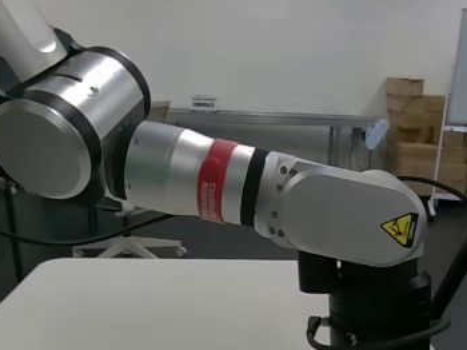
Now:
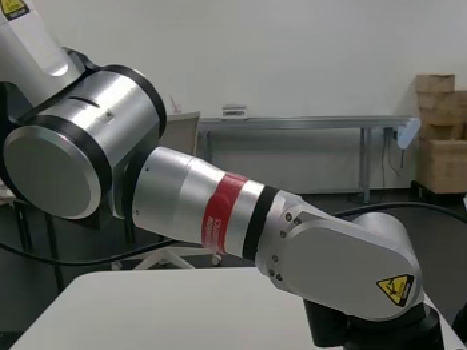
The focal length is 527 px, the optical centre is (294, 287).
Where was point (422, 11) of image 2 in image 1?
[394, 14]
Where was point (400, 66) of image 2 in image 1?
[371, 67]
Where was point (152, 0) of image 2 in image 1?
out of view
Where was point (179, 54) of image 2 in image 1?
[149, 41]
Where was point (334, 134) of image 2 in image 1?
[303, 131]
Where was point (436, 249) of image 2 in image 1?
hidden
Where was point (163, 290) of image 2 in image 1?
[130, 280]
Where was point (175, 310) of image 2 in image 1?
[143, 301]
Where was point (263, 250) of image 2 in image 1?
moved
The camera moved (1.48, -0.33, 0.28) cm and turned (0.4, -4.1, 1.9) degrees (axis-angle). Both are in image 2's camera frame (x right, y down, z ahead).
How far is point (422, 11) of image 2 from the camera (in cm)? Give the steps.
In image 1: (394, 14)
Lens distortion: small
With the camera's turn undone = (394, 14) rotated by (-0.4, 4.1, -1.9) degrees = (424, 11)
Disparity in x = 424 - 422 = 2 px, too small to triangulate
Estimated depth ≈ 476.3 cm
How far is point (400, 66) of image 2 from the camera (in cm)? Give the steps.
In image 1: (371, 67)
Lens distortion: small
With the camera's turn undone = (371, 67) rotated by (-0.4, 4.1, -1.9) degrees = (402, 65)
Disparity in x = 402 - 400 = 2 px, too small to triangulate
Estimated depth ≈ 487.8 cm
